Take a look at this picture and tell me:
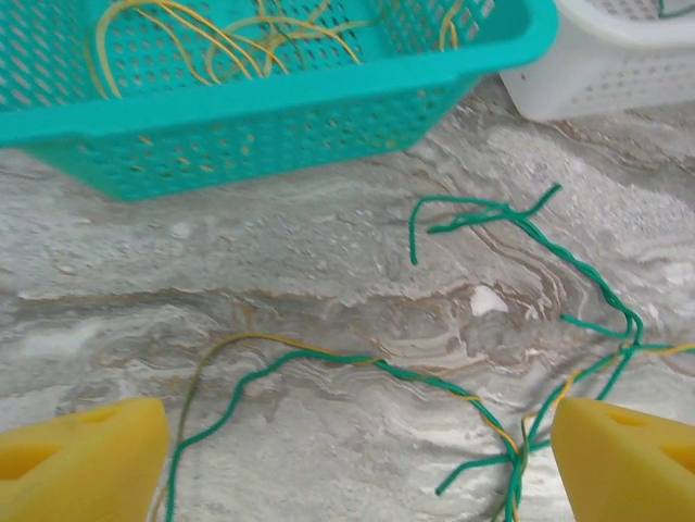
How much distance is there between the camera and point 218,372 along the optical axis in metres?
0.214

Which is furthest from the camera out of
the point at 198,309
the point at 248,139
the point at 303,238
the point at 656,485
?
the point at 303,238

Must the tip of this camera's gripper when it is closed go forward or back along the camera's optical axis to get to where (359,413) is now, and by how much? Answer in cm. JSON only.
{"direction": "forward", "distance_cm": 12.0}

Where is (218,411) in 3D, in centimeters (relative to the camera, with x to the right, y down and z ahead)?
(-6.5, 7.3, 20.7)

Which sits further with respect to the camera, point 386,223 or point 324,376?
point 386,223

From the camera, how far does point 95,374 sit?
8.15 inches

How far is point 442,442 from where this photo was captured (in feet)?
0.694

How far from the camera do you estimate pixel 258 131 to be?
19.4 cm

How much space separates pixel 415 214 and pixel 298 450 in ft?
0.449

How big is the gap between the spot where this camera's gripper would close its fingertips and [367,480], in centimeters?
12.9

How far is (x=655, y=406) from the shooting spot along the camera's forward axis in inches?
9.06

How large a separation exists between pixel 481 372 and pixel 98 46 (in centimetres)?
29.5

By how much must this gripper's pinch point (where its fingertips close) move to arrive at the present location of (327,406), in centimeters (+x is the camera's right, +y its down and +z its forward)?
(-1.4, 3.7, 12.0)

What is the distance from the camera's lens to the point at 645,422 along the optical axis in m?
0.077

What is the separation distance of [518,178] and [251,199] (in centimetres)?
17.3

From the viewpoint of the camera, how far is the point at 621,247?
10.58 inches

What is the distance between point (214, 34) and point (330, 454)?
277 mm

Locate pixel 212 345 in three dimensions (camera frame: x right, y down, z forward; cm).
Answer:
(-7.2, 4.3, 21.9)

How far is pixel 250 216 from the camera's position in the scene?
25.0 cm

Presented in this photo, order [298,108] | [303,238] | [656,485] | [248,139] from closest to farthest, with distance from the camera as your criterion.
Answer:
[656,485], [298,108], [248,139], [303,238]

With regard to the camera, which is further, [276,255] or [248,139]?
[276,255]

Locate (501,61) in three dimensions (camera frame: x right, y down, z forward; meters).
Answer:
(0.061, -0.082, 0.174)

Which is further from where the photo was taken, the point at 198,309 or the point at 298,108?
the point at 198,309

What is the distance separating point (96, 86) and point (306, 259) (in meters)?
0.176

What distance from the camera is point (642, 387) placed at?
234 millimetres

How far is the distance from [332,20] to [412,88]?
192mm

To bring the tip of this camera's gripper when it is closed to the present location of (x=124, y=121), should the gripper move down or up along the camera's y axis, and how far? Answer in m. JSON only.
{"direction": "up", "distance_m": 0.082}
